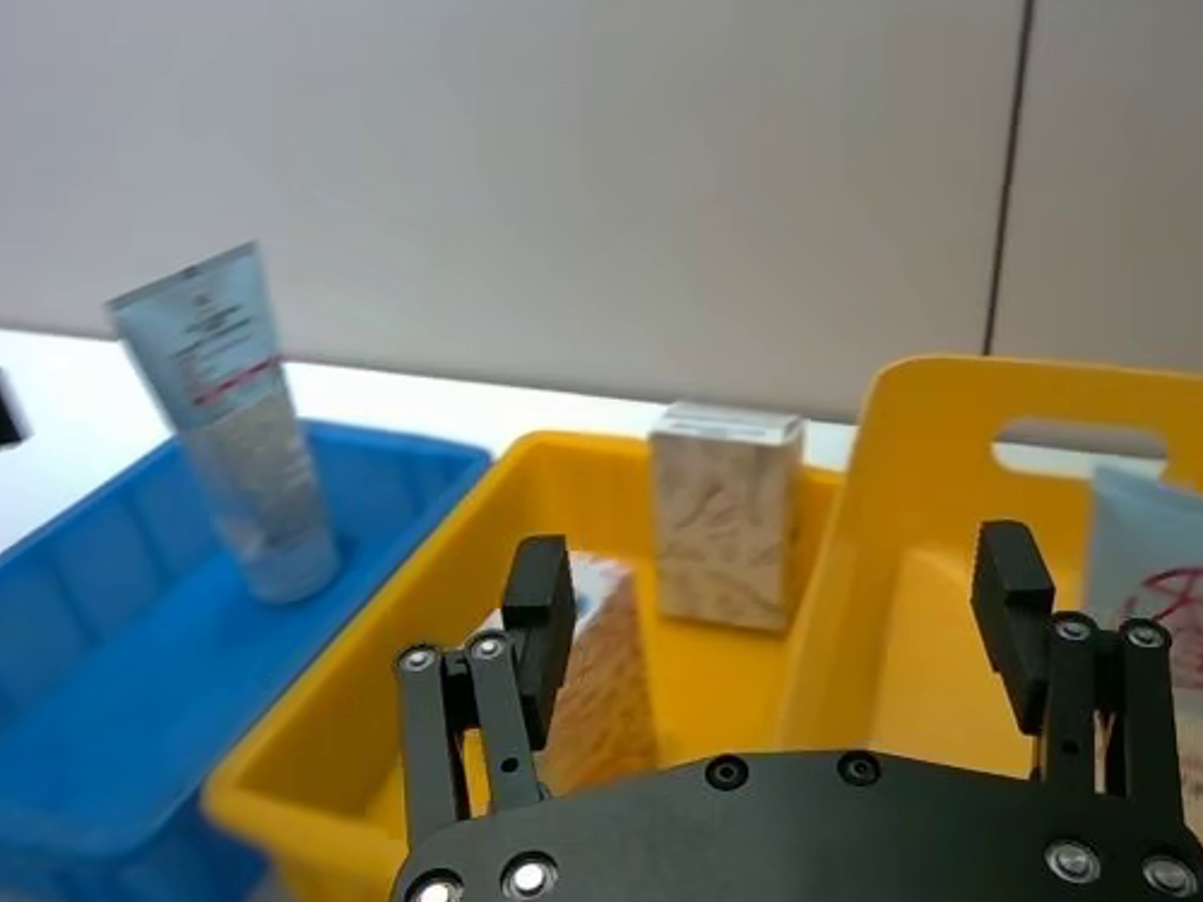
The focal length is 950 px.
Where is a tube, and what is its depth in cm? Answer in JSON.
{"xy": [196, 328], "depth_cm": 41.3}
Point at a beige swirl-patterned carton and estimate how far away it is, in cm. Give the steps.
Location: (725, 465)
Opposite edges: (656, 514), (798, 521)
Apparent size = √((798 − 656)² + (521 − 514)²) = 142 px
True size ≈ 6.6 cm
Depth = focal length × true size ÷ apparent size = 950 × 6.6 ÷ 142 = 44.2 cm
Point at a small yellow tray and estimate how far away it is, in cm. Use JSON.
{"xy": [309, 785], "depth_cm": 34.3}
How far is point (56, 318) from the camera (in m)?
0.77
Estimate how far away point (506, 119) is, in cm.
58.3
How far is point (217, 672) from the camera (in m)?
0.45
